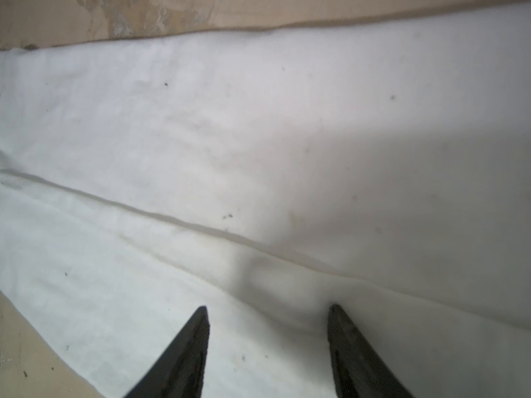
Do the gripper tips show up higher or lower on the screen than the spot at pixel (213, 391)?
Higher.
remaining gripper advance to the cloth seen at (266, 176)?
About 3.7 cm.
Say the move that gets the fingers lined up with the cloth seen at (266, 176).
0.1 cm to the right; 4.8 cm up.
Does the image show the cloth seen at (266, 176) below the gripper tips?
No.
